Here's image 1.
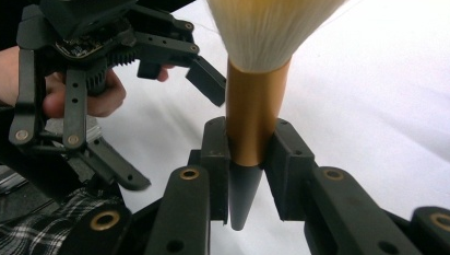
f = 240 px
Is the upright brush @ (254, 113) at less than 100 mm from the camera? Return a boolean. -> True
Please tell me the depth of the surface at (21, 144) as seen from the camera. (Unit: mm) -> 123
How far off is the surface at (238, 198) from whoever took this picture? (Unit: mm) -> 115
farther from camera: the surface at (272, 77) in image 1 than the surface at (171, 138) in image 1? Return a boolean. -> False
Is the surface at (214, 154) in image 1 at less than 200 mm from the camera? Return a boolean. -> True
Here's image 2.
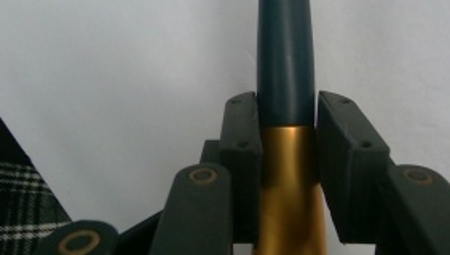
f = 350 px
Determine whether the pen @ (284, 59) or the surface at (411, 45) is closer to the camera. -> pen @ (284, 59)
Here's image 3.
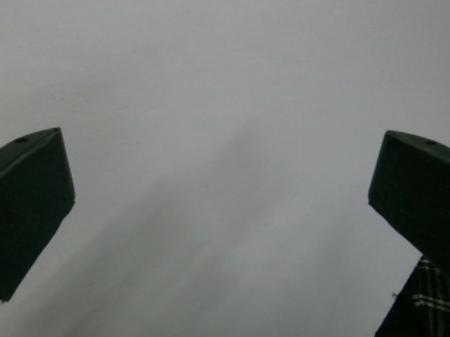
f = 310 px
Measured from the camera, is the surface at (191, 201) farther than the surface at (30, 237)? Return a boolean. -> True
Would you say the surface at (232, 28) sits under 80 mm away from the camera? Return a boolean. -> False
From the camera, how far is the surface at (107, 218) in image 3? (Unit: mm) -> 129
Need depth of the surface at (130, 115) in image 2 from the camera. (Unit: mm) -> 165
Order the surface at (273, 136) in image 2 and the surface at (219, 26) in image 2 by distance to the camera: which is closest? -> surface at (273, 136) in image 2
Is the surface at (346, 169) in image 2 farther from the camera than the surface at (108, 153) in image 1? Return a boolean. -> False
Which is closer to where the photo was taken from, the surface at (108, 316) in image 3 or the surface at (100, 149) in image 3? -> surface at (108, 316) in image 3
